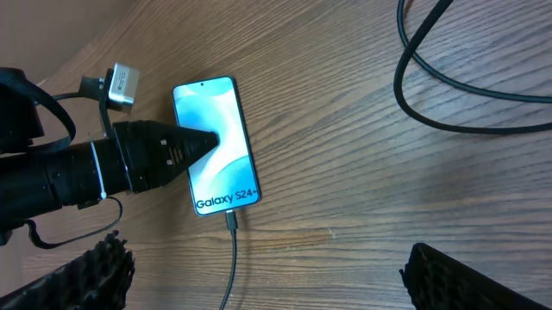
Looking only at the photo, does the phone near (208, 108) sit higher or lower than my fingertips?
higher
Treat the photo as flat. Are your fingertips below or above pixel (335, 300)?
above
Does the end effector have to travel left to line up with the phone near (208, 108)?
yes
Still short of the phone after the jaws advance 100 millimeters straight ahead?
yes
